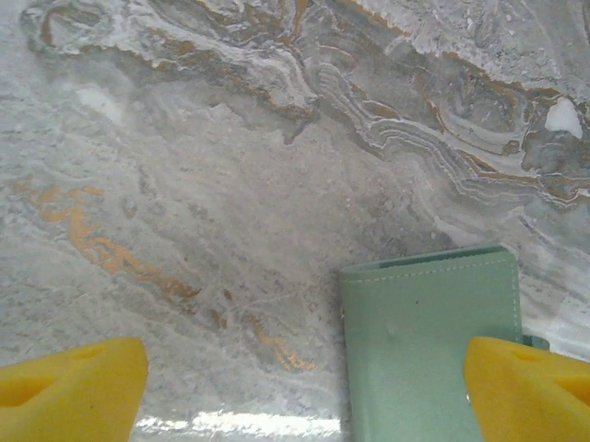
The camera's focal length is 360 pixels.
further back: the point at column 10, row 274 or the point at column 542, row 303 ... The point at column 542, row 303.
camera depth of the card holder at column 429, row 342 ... 0.133 metres.
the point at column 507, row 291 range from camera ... 0.143 metres.
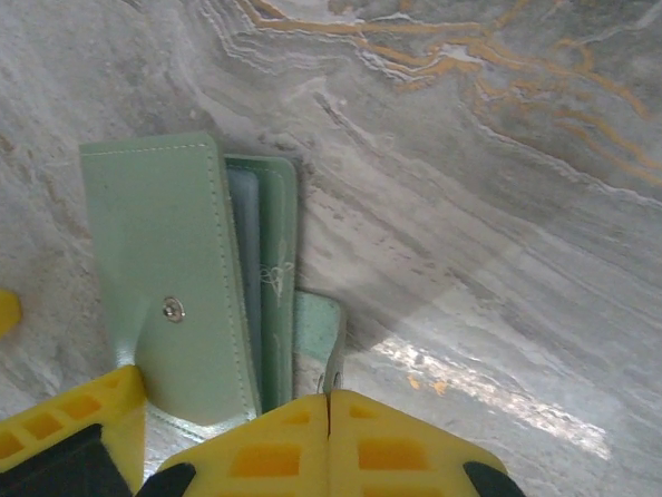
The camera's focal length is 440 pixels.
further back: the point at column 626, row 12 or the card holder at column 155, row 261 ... The card holder at column 155, row 261.
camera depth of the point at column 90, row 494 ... 0.125 metres.
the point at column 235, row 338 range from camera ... 0.128 metres.
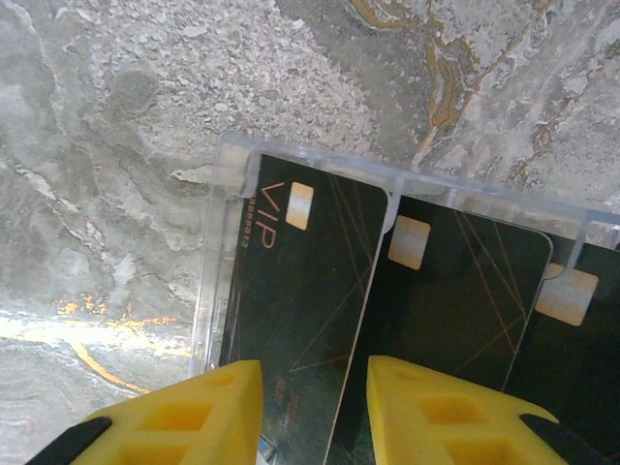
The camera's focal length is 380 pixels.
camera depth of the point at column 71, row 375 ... 0.118 metres.
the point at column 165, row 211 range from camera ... 0.113 metres.
